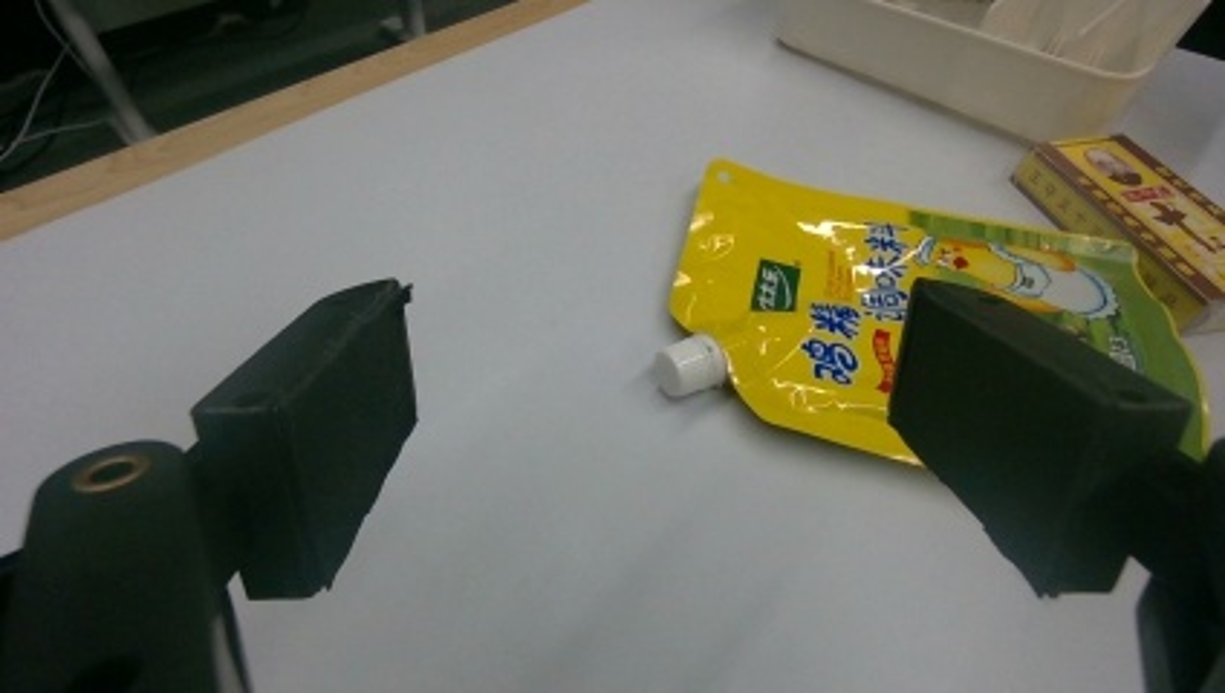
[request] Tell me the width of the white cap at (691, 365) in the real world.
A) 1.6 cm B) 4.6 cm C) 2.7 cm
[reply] C
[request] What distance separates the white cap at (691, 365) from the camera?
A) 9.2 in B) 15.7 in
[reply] A
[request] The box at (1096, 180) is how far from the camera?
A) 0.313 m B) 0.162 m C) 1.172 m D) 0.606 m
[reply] A
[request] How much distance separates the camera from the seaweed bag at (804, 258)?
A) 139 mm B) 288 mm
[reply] B
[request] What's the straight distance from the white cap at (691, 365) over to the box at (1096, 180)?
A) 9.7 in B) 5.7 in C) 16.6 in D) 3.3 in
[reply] A
